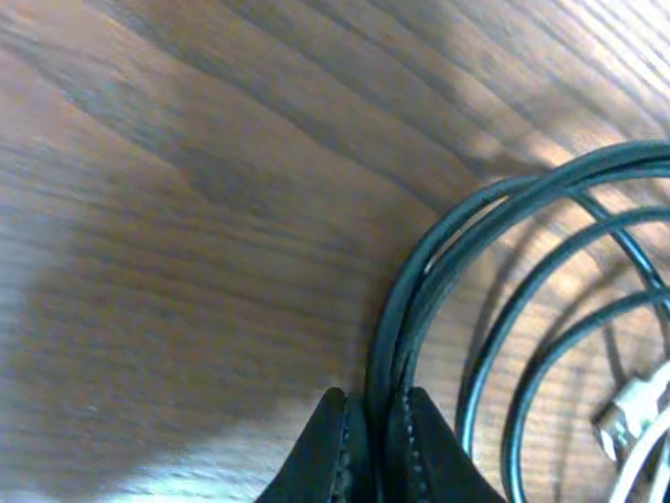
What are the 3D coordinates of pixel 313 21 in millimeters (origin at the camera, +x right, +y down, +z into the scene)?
(-5, -51, 101)

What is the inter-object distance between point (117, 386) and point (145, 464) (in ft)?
0.058

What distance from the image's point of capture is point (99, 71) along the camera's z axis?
0.286ft

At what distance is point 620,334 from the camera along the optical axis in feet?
0.484

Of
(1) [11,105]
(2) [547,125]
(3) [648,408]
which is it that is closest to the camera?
(1) [11,105]

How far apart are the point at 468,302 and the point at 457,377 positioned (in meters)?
0.021

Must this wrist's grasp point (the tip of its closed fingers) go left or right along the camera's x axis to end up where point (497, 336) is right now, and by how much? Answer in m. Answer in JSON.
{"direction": "right", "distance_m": 0.038}

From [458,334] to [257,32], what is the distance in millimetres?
89

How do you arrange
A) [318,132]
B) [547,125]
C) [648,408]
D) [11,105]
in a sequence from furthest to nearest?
[648,408] → [547,125] → [318,132] → [11,105]

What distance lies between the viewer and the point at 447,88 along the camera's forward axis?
11.5 cm

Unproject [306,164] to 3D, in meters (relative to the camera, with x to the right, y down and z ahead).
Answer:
(-0.006, -0.020, 0.103)

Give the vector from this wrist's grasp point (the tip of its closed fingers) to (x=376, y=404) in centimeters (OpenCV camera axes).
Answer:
(0.1, -0.2, -0.1)

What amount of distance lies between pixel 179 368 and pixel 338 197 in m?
0.050

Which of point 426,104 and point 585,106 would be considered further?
point 585,106

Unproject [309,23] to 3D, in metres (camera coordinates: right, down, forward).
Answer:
(-0.006, -0.050, 0.101)

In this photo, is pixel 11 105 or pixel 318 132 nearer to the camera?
pixel 11 105

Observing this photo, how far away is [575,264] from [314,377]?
8.9 centimetres

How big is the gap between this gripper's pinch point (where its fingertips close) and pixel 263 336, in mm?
29

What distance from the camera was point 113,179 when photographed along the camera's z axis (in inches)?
3.52

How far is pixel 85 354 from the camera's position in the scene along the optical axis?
90mm

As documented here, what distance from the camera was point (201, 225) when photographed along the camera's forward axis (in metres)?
0.096

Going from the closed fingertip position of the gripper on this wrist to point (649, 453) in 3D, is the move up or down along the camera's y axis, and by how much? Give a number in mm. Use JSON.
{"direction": "down", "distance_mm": 40}

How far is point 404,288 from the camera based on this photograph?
106 mm

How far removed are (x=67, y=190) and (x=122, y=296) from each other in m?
0.022

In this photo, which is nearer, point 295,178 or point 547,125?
point 295,178

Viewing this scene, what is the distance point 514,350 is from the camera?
5.13 inches

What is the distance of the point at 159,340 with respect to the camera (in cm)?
9.5
